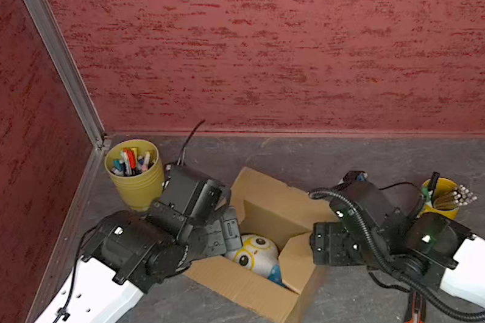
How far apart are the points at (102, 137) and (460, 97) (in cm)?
98.9
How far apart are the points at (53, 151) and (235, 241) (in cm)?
64.3
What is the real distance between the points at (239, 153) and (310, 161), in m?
0.20
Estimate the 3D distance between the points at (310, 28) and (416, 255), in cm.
65.6
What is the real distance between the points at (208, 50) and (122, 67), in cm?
22.7
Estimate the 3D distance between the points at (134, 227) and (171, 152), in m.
0.75
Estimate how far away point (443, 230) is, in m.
0.53
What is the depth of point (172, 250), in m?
0.49
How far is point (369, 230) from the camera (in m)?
0.55
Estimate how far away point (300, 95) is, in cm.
115.5
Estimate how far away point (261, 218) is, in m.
0.89
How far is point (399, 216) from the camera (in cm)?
57.3
